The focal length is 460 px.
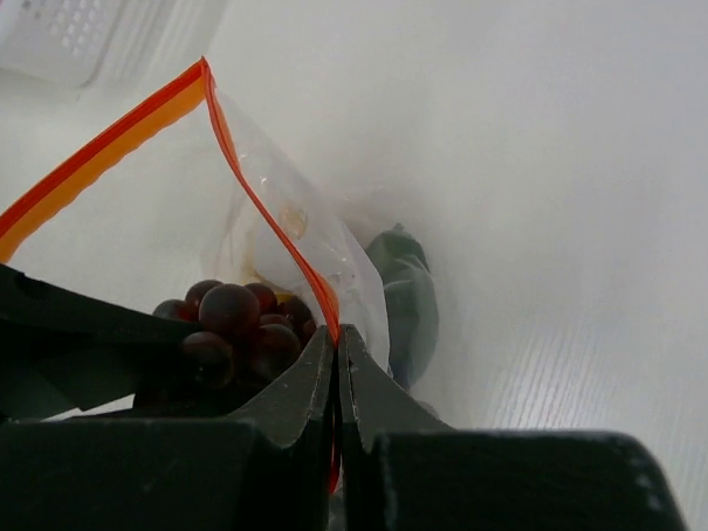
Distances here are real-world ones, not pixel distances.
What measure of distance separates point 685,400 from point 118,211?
40.5cm

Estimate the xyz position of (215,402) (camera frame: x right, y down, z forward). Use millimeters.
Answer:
(-43, 43, 141)

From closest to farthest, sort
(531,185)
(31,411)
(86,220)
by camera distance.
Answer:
1. (31,411)
2. (531,185)
3. (86,220)

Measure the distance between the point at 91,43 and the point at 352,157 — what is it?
23.4 centimetres

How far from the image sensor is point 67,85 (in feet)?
1.216

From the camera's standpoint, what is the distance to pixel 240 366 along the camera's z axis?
0.492 feet

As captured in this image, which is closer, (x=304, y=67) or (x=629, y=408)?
(x=629, y=408)

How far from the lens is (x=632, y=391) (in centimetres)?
26.9

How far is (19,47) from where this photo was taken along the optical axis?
0.960 feet

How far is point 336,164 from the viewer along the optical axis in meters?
0.327

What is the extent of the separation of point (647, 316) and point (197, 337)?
26.0 centimetres

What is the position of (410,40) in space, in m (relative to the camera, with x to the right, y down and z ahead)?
(0.040, -0.162, 0.331)

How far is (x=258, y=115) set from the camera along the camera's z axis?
345 mm

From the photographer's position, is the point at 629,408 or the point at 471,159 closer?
the point at 629,408

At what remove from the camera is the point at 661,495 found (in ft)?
0.103

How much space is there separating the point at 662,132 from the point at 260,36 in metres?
0.291

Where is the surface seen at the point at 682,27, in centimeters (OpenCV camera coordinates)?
(21.2, -15.3, 29.7)

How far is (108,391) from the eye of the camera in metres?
0.147

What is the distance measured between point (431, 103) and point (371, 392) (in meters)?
0.273

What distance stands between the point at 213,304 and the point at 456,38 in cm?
27.2

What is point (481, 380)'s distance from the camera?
0.285 m

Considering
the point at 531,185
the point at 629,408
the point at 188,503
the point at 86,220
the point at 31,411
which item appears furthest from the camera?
the point at 86,220

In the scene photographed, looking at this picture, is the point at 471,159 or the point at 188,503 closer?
the point at 188,503
